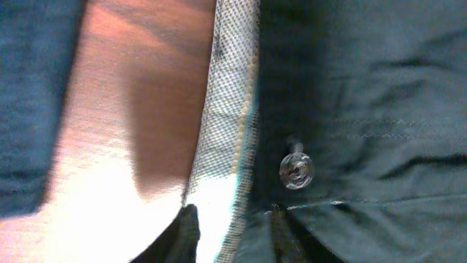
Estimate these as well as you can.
What width must the gripper clear to close on the metal button (mm)? No need to be exact.
18
How far off is the metal button from whoever took this picture (mm)? No need to be exact.
121
How far does the dark cloth near x=39, y=23 lie from the point of view of this shot (mm)? No need to be exact.
84
